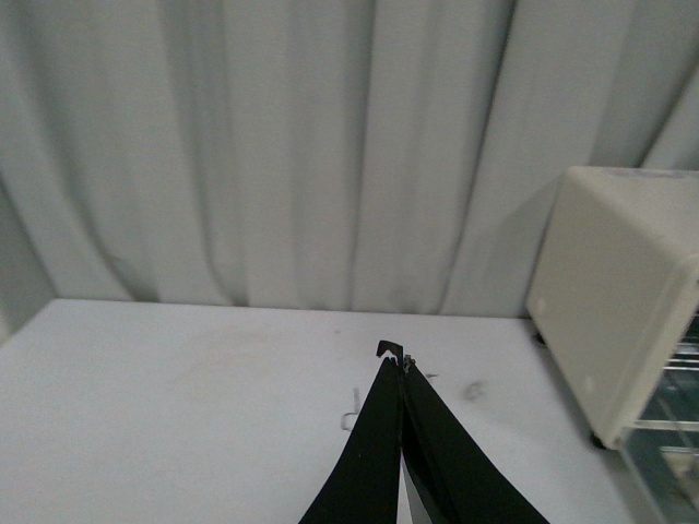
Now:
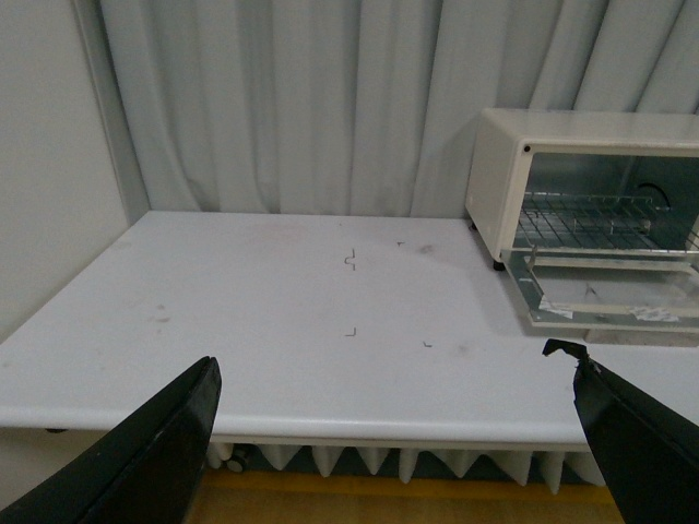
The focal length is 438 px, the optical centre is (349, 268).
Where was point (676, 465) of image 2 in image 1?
on the gripper
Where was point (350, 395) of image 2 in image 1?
hidden
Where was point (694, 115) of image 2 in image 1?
out of view
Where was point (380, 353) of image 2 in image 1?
hidden
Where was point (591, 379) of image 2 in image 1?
on the gripper
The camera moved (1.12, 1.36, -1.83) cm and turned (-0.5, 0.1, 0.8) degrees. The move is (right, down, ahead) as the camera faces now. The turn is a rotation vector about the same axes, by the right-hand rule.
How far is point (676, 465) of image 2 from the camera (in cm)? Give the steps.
In image 1: it moves with the camera, so can't triangulate
Depth ≈ 7.2 cm
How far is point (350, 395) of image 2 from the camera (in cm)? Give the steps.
In image 1: hidden, so can't triangulate
Depth ≈ 42.9 cm
